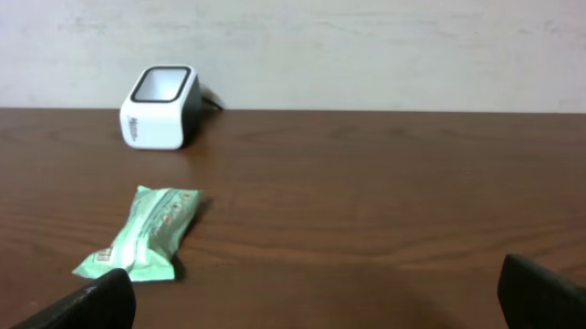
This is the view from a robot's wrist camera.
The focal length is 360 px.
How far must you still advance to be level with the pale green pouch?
The approach-axis offset between the TCP and the pale green pouch is 15.8 centimeters.

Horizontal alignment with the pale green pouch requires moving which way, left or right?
To bring the tool in line with the pale green pouch, nudge it left.

